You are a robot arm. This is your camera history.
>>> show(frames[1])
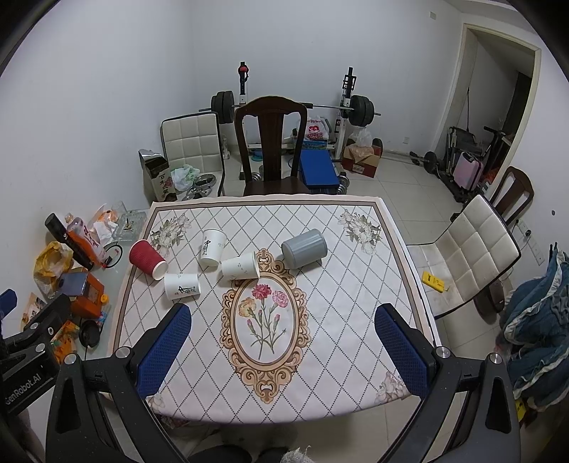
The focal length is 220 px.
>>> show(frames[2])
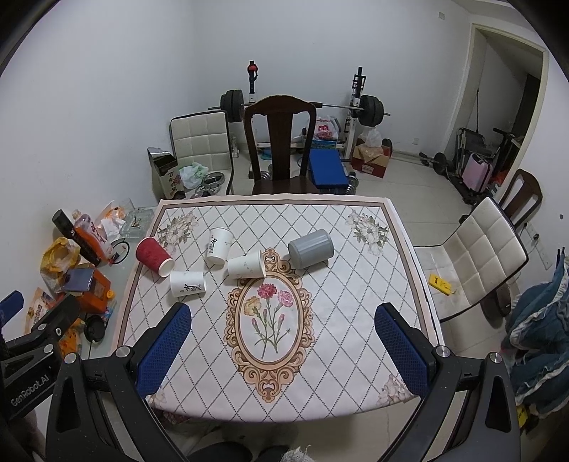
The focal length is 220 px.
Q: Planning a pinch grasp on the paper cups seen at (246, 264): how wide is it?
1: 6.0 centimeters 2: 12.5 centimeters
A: 1
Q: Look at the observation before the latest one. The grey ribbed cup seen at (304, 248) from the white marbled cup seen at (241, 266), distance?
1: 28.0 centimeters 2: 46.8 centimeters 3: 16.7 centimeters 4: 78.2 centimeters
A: 3
